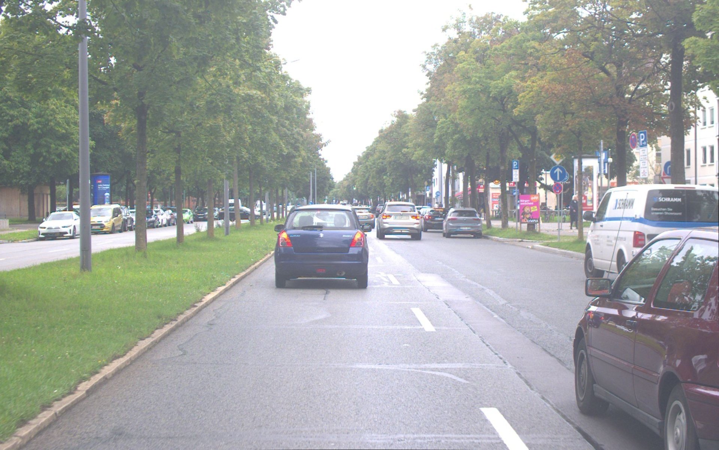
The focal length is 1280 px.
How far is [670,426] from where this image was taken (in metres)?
7.11

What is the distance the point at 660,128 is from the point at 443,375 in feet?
91.2

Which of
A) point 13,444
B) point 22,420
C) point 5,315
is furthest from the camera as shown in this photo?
point 5,315

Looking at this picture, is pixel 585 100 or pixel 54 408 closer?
pixel 54 408

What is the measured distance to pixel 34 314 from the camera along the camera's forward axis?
583 inches

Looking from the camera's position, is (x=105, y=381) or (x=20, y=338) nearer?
(x=105, y=381)

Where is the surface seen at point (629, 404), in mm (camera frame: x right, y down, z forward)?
(1725, 1158, 8120)

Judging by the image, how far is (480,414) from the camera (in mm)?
9424

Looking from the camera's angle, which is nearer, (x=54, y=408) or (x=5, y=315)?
(x=54, y=408)

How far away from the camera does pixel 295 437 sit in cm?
836

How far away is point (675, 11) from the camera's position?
3018 cm

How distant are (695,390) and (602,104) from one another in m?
31.1

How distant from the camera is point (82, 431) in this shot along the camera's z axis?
8491 millimetres

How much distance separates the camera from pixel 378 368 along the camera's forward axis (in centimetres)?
1204

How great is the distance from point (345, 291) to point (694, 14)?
1133 cm

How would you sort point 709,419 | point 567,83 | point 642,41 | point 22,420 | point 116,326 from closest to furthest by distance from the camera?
point 709,419, point 22,420, point 116,326, point 642,41, point 567,83

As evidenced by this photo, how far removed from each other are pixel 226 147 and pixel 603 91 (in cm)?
1066

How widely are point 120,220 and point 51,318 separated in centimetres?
6479

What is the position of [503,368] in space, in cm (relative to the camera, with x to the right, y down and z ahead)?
(138, 138, 1209)

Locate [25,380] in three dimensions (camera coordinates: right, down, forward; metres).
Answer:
(-2.43, 1.16, 9.41)

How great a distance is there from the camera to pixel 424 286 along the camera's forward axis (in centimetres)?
2404

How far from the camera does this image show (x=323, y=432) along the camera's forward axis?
8559 mm

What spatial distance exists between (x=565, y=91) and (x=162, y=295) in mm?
19833
